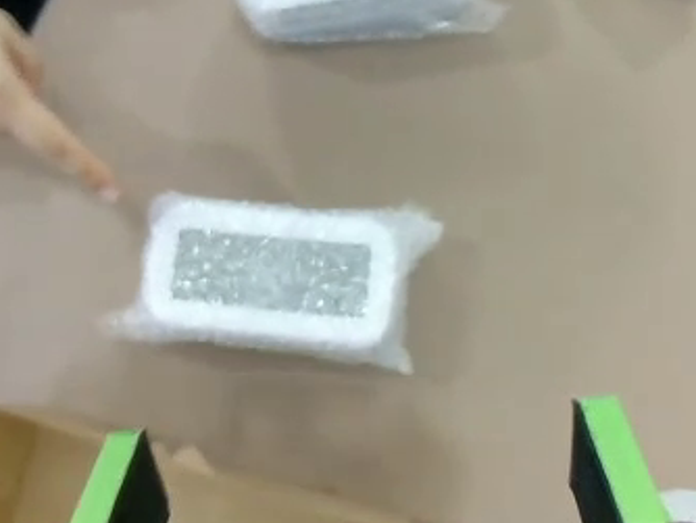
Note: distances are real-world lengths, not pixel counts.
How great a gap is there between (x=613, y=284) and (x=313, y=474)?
22.1 centimetres

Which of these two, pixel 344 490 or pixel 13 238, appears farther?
pixel 13 238

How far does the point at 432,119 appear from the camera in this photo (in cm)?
48.5

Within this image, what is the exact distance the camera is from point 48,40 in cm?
51.0

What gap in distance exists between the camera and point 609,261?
464 mm

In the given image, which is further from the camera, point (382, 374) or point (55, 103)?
point (55, 103)

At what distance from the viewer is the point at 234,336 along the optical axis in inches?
16.27

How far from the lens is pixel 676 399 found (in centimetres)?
44.5

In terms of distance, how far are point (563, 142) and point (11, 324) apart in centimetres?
38.5

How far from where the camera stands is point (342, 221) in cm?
41.8

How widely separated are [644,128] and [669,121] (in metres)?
0.02

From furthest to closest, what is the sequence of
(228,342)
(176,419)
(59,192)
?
(59,192), (176,419), (228,342)

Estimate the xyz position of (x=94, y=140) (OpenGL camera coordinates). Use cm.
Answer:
(-17.3, 8.1, -49.3)

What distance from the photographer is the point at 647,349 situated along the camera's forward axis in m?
0.45

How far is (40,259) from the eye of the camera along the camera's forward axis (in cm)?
47.9

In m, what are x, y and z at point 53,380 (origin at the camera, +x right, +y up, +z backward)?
(-0.191, -0.079, -0.464)

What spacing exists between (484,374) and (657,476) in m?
0.13
